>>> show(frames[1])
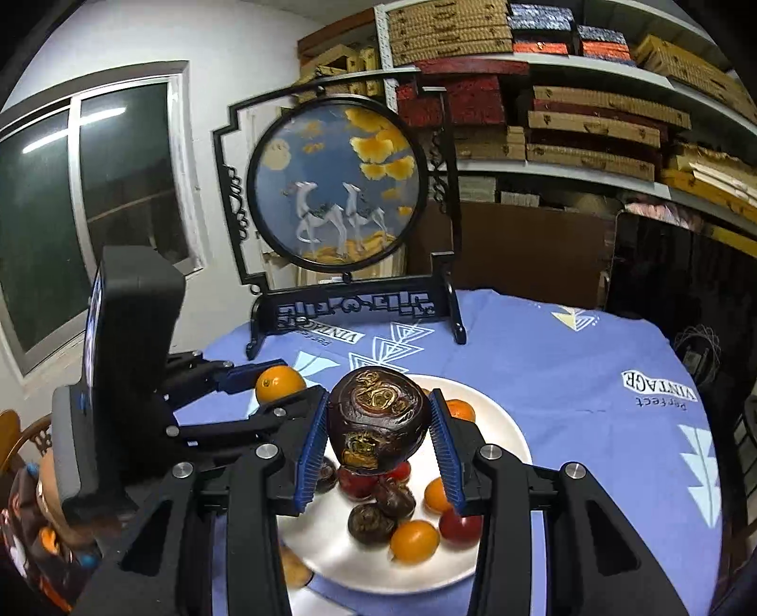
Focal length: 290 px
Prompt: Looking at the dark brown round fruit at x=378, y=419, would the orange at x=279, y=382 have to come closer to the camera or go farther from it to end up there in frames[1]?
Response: Closer.

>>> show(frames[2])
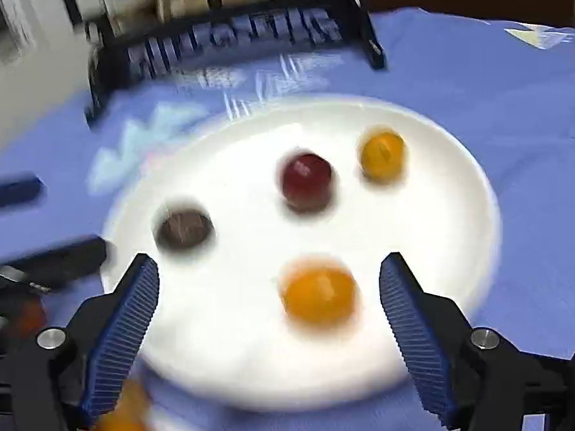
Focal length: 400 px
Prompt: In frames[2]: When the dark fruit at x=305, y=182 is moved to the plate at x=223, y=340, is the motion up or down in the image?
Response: Down.

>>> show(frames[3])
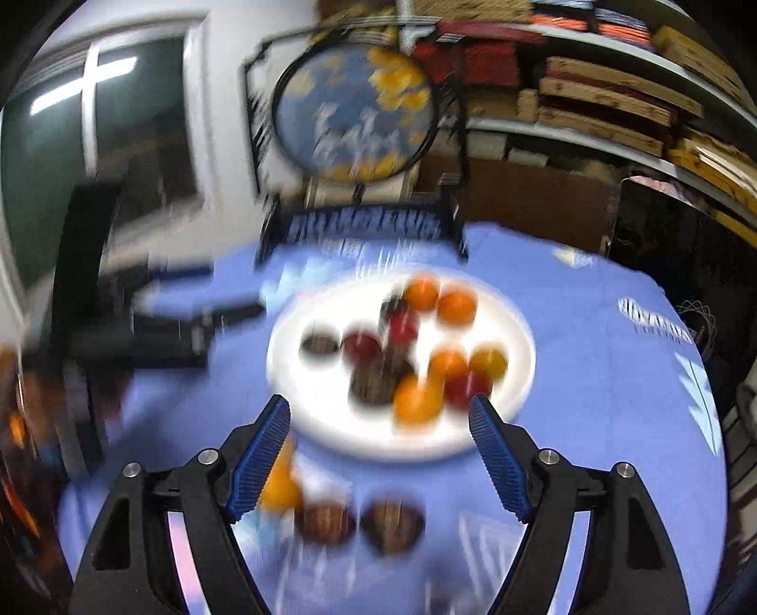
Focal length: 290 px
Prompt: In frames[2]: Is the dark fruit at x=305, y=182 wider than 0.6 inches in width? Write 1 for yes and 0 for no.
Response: 1

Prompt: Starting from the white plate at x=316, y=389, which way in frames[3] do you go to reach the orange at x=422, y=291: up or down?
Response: Up.

